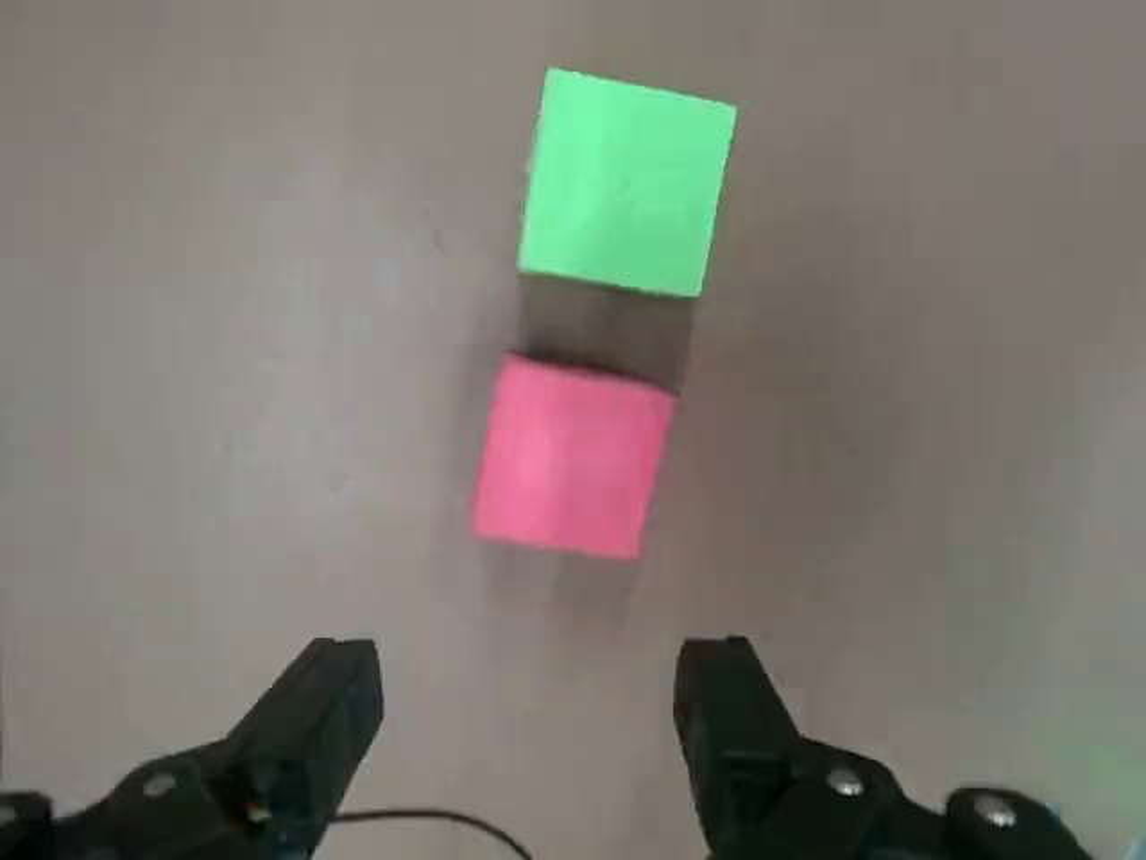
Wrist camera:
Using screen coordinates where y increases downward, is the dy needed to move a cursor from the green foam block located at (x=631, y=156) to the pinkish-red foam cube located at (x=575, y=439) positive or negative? Positive.
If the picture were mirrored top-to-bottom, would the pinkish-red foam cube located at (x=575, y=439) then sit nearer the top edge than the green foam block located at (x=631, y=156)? Yes.
